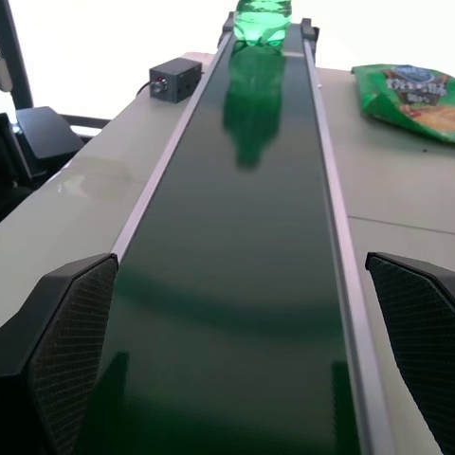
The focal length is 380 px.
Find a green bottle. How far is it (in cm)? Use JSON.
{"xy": [262, 21], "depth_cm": 39.0}
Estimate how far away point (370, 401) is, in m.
0.097
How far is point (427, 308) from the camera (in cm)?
7.5
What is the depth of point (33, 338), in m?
0.061
